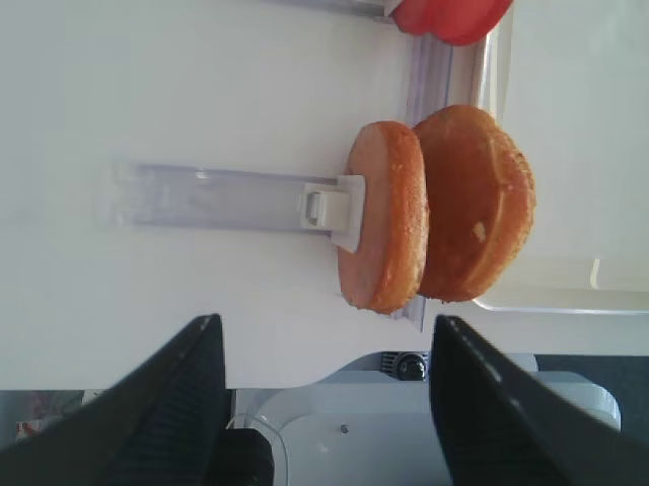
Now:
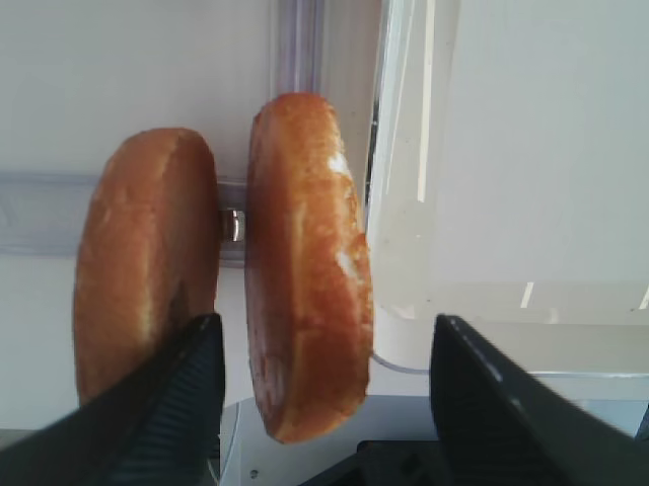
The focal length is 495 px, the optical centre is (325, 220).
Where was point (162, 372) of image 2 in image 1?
on the gripper
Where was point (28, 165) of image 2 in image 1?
[244, 167]
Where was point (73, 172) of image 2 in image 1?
[272, 173]
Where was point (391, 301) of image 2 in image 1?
hidden
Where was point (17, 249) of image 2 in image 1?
[223, 228]
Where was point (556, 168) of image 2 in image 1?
[560, 177]
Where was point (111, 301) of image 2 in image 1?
[410, 175]
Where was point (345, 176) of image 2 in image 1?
[500, 130]
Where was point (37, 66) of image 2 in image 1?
[263, 104]
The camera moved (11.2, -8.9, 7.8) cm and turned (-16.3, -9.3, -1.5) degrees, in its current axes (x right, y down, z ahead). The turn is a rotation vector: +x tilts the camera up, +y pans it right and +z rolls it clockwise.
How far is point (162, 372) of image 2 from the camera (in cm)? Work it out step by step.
Match in image 1: it moves with the camera, so can't triangulate
Depth ~ 8.8 cm
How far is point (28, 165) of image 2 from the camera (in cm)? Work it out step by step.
Match in image 1: (244, 167)
Lens distortion: small
Corrected for the turn = (244, 167) rotated by (16.3, 9.3, 1.5) degrees = (326, 16)
Shift in x = 326 - 28 = 298 px
Pixels from centre = 326 - 325 = 1 px
Depth = (focal length * move right - pixels from centre * move ahead) / shift = (495 * 11.2 - 1 * 7.8) / 298 = (5544 - 7.8) / 298 = 5536.2 / 298 = 18.6 cm
